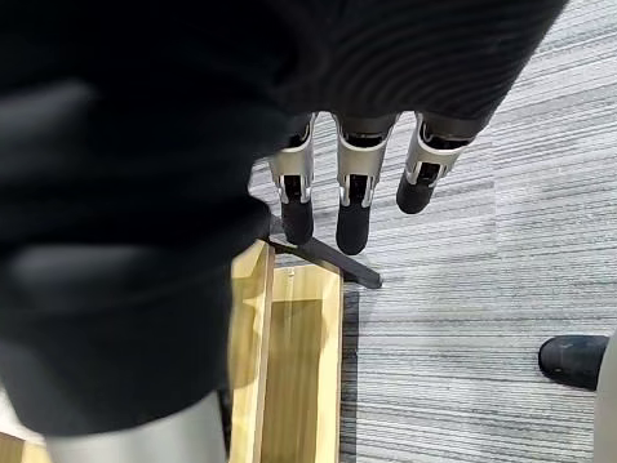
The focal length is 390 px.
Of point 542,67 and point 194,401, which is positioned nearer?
point 194,401

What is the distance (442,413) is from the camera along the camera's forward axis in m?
0.550

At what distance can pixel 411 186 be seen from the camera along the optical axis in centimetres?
15.6

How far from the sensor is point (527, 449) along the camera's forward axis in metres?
0.481

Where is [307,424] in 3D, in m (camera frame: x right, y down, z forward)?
(-0.001, 0.281, 0.549)

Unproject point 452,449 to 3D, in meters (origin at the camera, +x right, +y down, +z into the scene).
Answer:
(0.205, 0.311, 0.529)

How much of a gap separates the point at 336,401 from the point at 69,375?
1.808ft

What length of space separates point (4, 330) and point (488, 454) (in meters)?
0.609

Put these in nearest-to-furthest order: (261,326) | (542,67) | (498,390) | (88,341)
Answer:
1. (88,341)
2. (261,326)
3. (498,390)
4. (542,67)

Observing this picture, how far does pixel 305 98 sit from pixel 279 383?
1.885 feet

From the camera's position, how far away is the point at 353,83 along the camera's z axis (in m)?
0.072

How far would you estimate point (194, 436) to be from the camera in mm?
62

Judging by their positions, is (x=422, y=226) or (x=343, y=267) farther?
(x=422, y=226)

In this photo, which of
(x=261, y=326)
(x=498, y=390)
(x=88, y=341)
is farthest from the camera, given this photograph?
(x=498, y=390)

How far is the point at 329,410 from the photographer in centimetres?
54.7

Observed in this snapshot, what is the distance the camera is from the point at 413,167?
143 millimetres

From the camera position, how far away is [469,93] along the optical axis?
0.256 feet

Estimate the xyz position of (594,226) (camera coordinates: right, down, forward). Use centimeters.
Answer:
(38.4, -0.7, 51.2)

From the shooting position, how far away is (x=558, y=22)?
2.043ft

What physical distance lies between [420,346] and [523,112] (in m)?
0.398

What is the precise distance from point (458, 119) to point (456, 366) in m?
0.548

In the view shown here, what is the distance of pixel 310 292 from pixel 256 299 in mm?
166

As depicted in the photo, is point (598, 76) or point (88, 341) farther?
point (598, 76)
